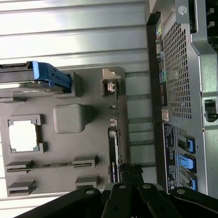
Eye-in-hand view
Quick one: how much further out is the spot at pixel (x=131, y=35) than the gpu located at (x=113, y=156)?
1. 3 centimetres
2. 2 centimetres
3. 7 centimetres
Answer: 3
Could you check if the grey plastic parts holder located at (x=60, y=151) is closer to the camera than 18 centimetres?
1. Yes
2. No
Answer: 2
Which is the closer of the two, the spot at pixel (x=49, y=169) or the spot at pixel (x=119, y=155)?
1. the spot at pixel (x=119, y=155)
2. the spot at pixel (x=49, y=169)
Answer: 1
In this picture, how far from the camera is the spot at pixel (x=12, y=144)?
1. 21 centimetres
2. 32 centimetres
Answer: 2
